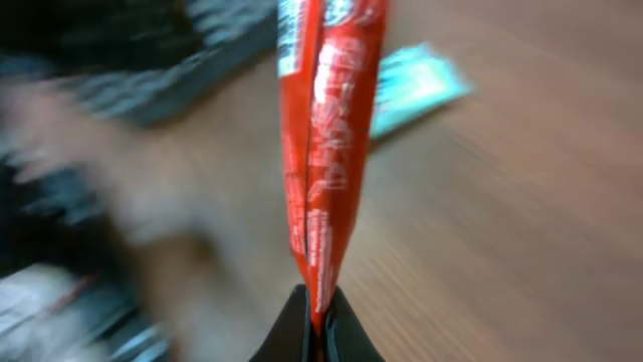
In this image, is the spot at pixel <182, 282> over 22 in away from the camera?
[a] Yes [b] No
[b]
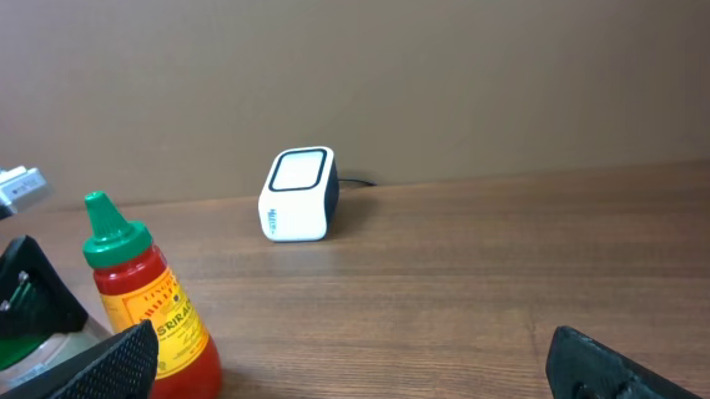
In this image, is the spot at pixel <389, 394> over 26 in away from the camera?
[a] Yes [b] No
[b]
